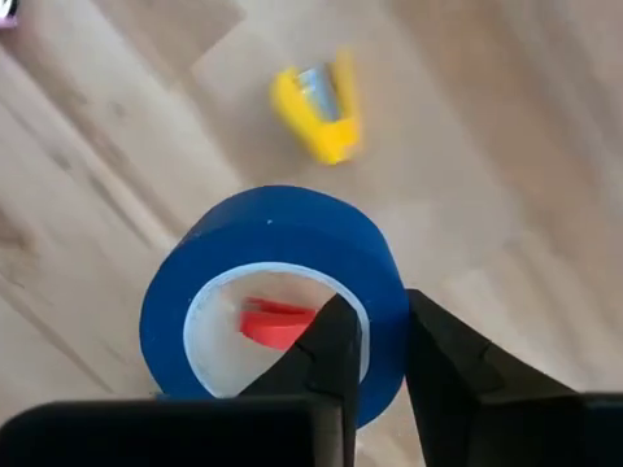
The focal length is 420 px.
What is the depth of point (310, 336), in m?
0.08
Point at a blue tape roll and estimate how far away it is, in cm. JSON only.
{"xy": [279, 225], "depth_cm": 8.4}
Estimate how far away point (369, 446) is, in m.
0.23
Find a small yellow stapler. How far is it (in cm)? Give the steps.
Position in the image: (314, 92)
Edges: (310, 69), (322, 161)
Apparent span = sqrt((322 - 310)^2 + (161 - 69)^2) = 93 px
Actual span ≈ 3.9 cm
Distance = focal length * actual span / apparent span = 420 * 3.9 / 93 = 17.6 cm
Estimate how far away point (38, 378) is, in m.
0.23
